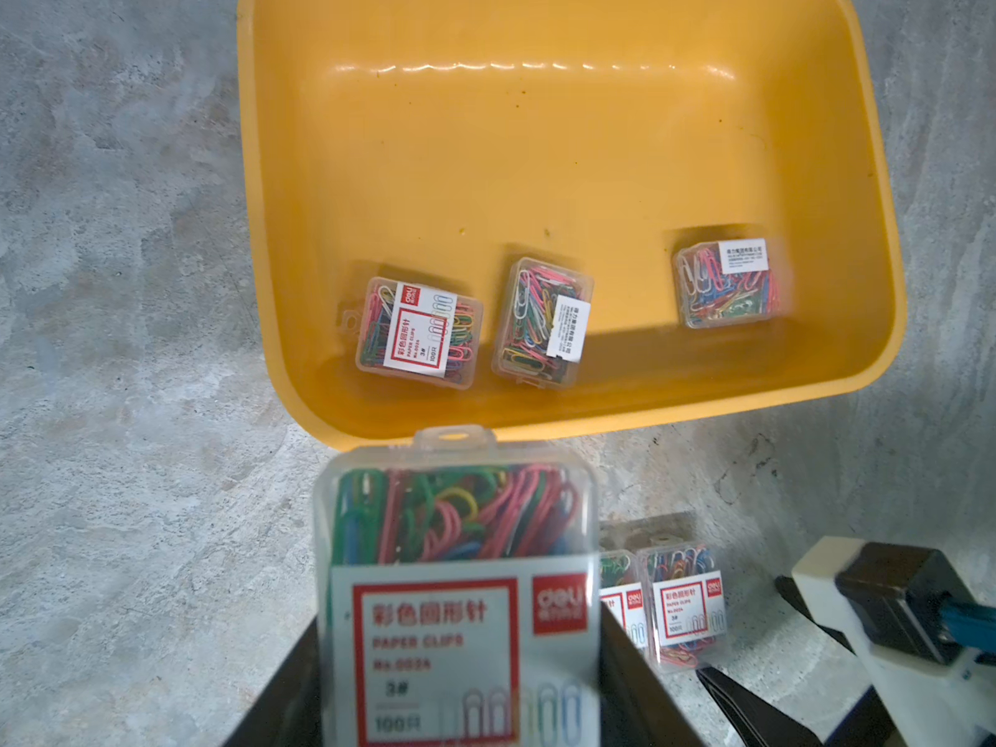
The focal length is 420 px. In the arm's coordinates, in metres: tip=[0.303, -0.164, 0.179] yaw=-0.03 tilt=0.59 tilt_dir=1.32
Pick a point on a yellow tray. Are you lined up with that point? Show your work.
Yellow tray: at (462, 136)
Spot straight below the gripper: (461, 619)
Offset right in the image ≈ 0.024 m
Offset up in the image ≈ 0.224 m
Image right, in the arm's axes = (cos(yaw), sin(yaw)) = (cos(-0.03), sin(-0.03)) = (1.000, -0.030)
Image up, in the arm's axes = (-sin(yaw), cos(yaw)) = (0.030, 1.000)
Move = offset right · image right + offset up · image up = 0.024 · (1.000, -0.030) + 0.224 · (0.030, 1.000) = (0.031, 0.223) m
Goal = tip + move = (0.303, -0.164) + (0.031, 0.223) = (0.334, 0.059) m
Distance to move = √(0.031² + 0.223²) = 0.225 m
Lined up (within 0.02 m)? 0.225 ≥ 0.02, so no
